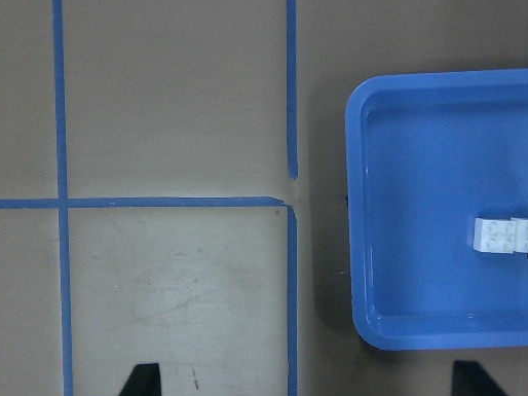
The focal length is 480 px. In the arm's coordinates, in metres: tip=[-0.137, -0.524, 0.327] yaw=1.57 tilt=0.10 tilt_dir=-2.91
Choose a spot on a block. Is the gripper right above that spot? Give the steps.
Block: pixel (493, 235)
Going straight down, the gripper lands at: (294, 247)
Error right in the image: about 0.194 m
Error up in the image: about 0.012 m
Image right, in the arm's axes = (cos(yaw), sin(yaw)) = (cos(1.57), sin(1.57)) = (0.001, 1.000)
Image up, in the arm's axes = (-sin(yaw), cos(yaw)) = (-1.000, 0.001)
Move = error right * image right + error up * image up = 0.194 * (0.001, 1.000) + 0.012 * (-1.000, 0.001) = (-0.012, 0.194) m
New position = tip + move = (-0.137, -0.524) + (-0.012, 0.194) = (-0.149, -0.330) m
Distance to move = sqrt((-0.012)^2 + 0.194^2) = 0.194 m
Lined up (within 0.02 m)? 0.194 >= 0.02, so no
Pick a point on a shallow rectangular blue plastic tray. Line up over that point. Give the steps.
Shallow rectangular blue plastic tray: pixel (448, 148)
Going straight down, the gripper lands at: (294, 247)
Error right in the image: about 0.157 m
Error up in the image: about 0.099 m
Image right, in the arm's axes = (cos(yaw), sin(yaw)) = (cos(1.57), sin(1.57)) = (0.001, 1.000)
Image up, in the arm's axes = (-sin(yaw), cos(yaw)) = (-1.000, 0.001)
Move = error right * image right + error up * image up = 0.157 * (0.001, 1.000) + 0.099 * (-1.000, 0.001) = (-0.099, 0.157) m
New position = tip + move = (-0.137, -0.524) + (-0.099, 0.157) = (-0.236, -0.367) m
Distance to move = sqrt((-0.099)^2 + 0.157^2) = 0.186 m
Already lined up (within 0.02 m)? 0.186 >= 0.02, so no
